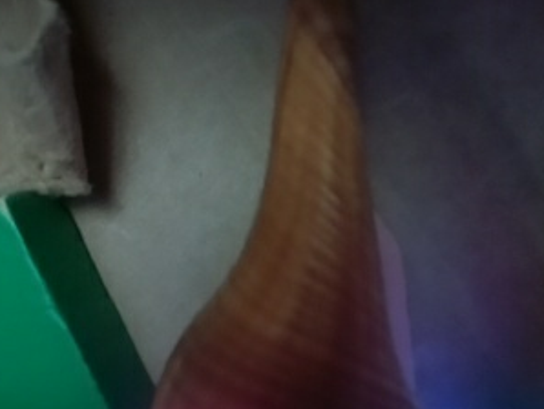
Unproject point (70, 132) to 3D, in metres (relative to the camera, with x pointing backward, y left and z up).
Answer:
(-0.074, 0.024, 0.009)

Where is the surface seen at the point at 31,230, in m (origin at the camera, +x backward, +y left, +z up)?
(-0.069, 0.027, -0.003)

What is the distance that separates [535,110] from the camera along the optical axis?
0.230ft

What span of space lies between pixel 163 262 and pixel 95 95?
0.074 ft

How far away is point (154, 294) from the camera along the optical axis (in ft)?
0.25

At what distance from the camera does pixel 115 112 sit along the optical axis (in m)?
0.08

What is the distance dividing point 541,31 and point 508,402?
4.4cm

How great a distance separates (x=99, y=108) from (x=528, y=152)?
0.05 m

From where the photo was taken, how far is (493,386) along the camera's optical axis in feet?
0.23

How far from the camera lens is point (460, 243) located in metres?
0.07

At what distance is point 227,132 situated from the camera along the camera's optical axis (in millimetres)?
75

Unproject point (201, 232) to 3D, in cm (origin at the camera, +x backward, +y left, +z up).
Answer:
(-7.5, 0.9, -0.3)

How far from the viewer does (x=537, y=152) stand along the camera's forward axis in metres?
0.07

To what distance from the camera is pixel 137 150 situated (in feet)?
0.25

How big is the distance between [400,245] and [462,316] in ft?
0.04

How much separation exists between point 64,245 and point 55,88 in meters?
0.02

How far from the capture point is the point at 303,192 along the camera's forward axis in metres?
0.06
